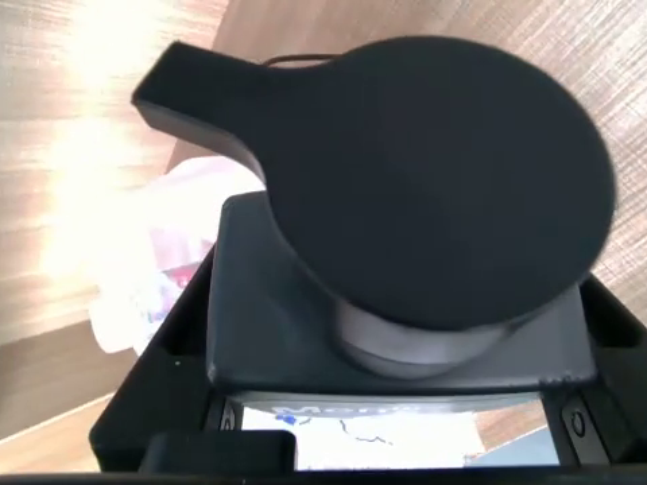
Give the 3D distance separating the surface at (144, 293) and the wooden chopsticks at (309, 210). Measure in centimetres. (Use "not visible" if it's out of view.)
not visible

Tell me the distance between the camera and the surface at (111, 179). Measure in centimetres.
From the viewpoint of this photo, the surface at (111, 179) is 53.6 cm away.

What distance separates the bag from the camera (centimetres)? (Use "not visible" if it's out of view.)
In camera coordinates, the bag has a depth of 35.9 cm.

Please determine how far apart the surface at (165, 278) and the surface at (193, 249) are. Measure in centimetres.
The actual distance between the surface at (165, 278) and the surface at (193, 249) is close to 3.4 cm.

